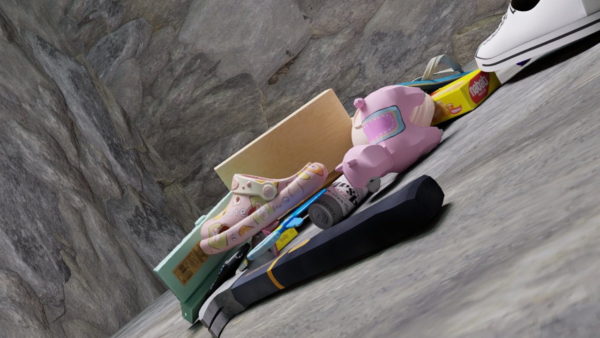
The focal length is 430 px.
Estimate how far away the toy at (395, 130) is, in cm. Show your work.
Edges: (335, 170), (436, 127)
Physical size across the view ≈ 14.4 cm
Size in pixels = √((436 − 335)² + (170 − 127)²) = 110 px
Depth = focal length × physical size / size in pixels = 430 × 14.4 / 110 = 56.3 cm
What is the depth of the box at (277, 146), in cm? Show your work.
Edges: (228, 188), (344, 107)
Physical size across the view ≈ 26.5 cm
Size in pixels = √((344 − 228)² + (188 − 107)²) = 141 px
Depth = focal length × physical size / size in pixels = 430 × 26.5 / 141 = 80.8 cm
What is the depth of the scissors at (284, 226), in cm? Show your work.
Edges: (246, 258), (326, 191)
Physical size across the view ≈ 12.5 cm
Size in pixels = √((326 − 246)² + (258 − 191)²) = 104 px
Depth = focal length × physical size / size in pixels = 430 × 12.5 / 104 = 51.7 cm
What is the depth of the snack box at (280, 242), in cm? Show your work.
Edges: (236, 272), (298, 232)
Physical size across the view ≈ 13.1 cm
Size in pixels = √((298 − 236)² + (272 − 232)²) = 74 px
Depth = focal length × physical size / size in pixels = 430 × 13.1 / 74 = 76.1 cm
